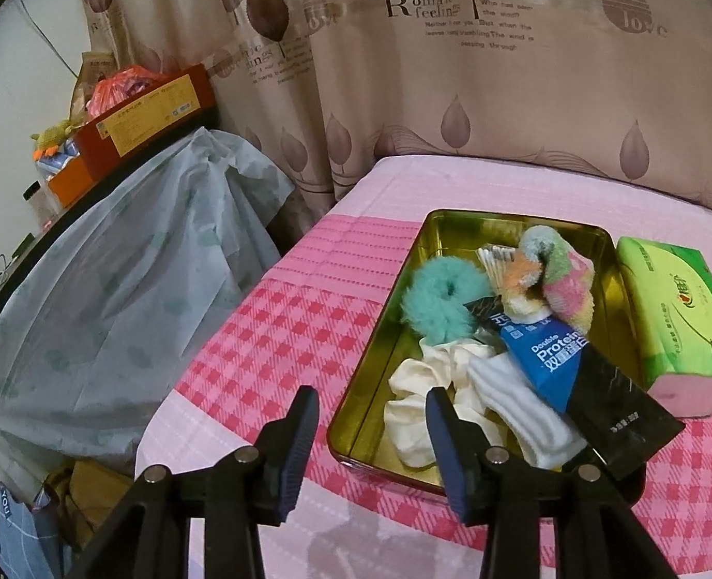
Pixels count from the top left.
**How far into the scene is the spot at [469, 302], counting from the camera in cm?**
I'd estimate 22.2 cm.

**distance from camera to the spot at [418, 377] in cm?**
Around 19.1 cm.

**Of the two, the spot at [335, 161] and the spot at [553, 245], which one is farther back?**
Farther: the spot at [335, 161]

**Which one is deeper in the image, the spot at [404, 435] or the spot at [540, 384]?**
The farther one is the spot at [404, 435].

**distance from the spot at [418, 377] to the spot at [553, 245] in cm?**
They're about 11.5 cm apart.

